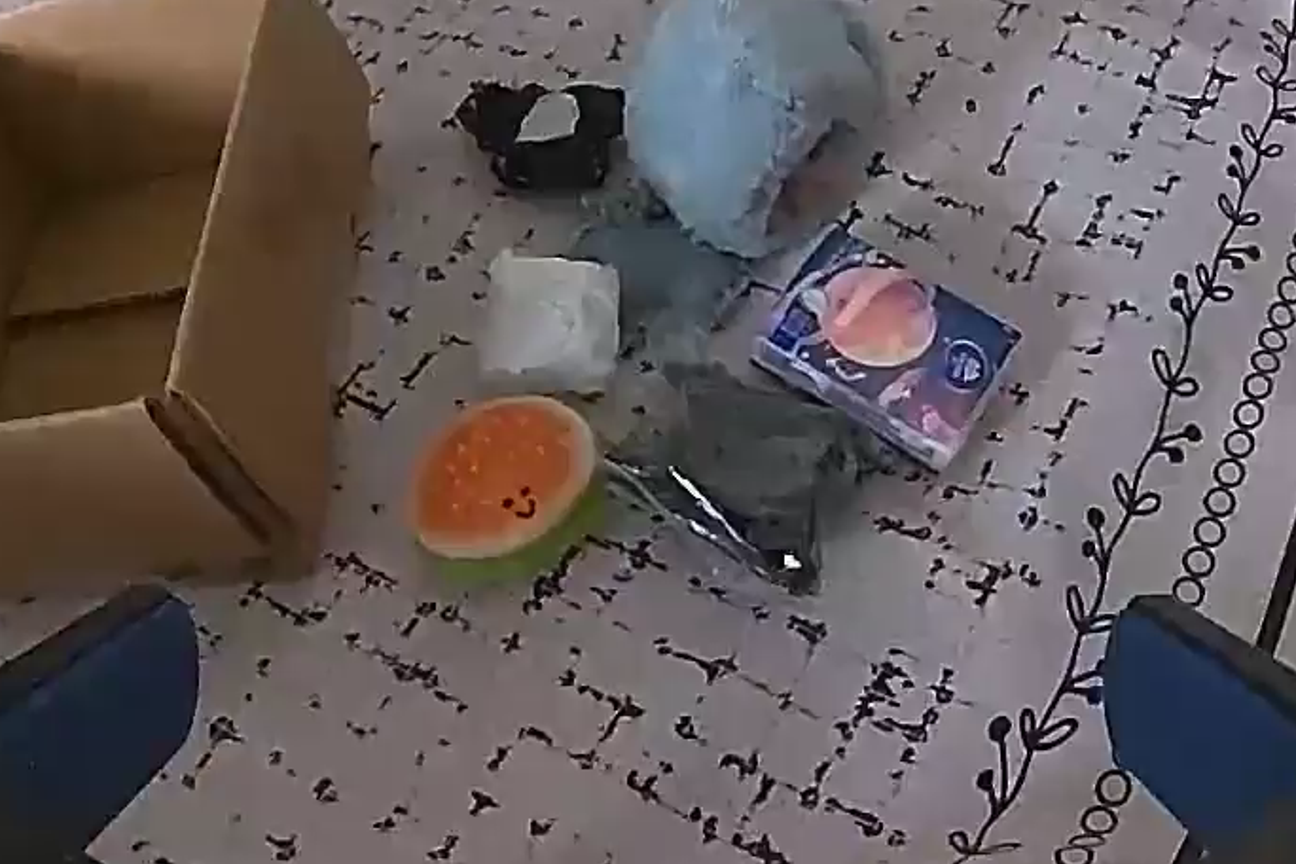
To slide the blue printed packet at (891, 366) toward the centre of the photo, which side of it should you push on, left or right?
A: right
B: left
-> A
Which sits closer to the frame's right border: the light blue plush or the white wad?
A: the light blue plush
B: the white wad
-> A
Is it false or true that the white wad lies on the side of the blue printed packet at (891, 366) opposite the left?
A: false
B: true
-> A
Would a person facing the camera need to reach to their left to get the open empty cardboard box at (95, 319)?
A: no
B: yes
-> A
